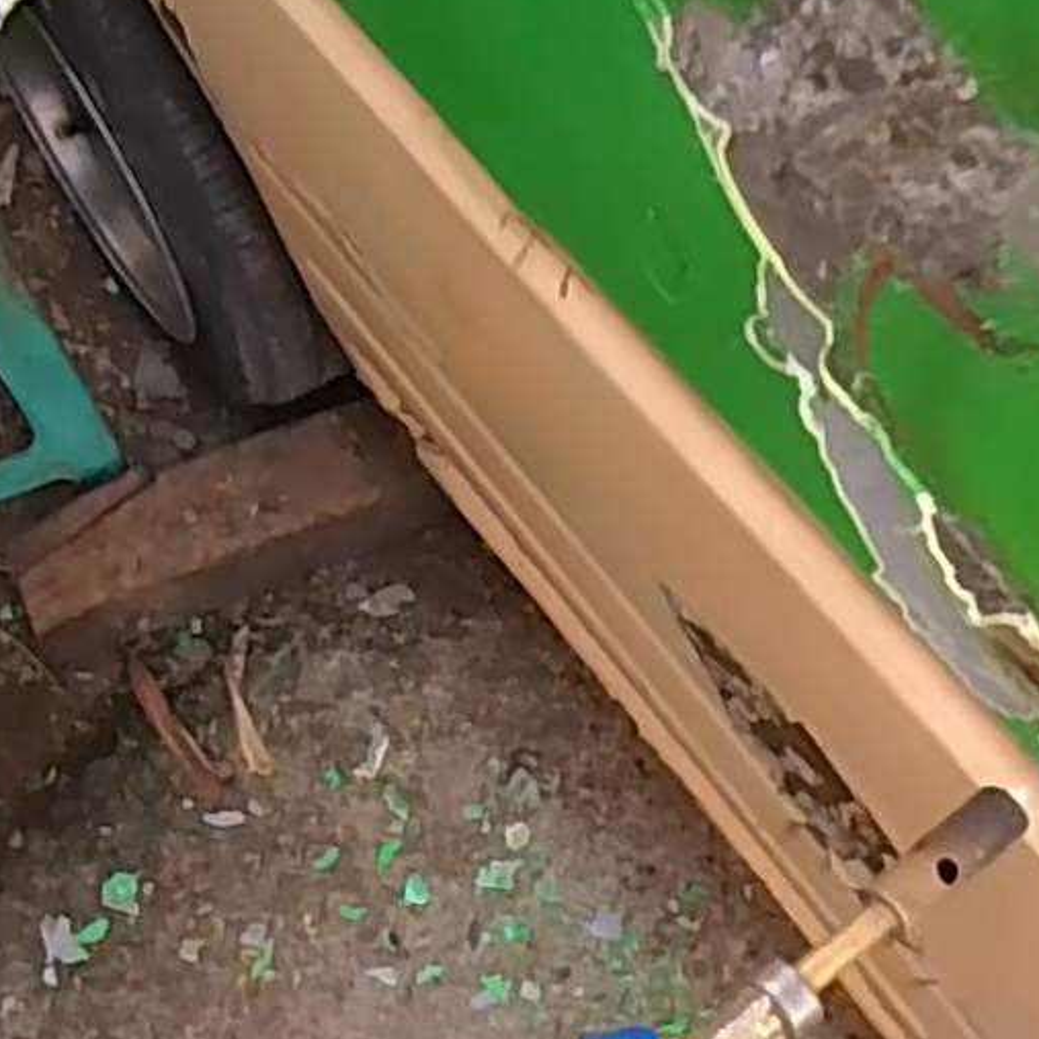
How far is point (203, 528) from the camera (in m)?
1.085
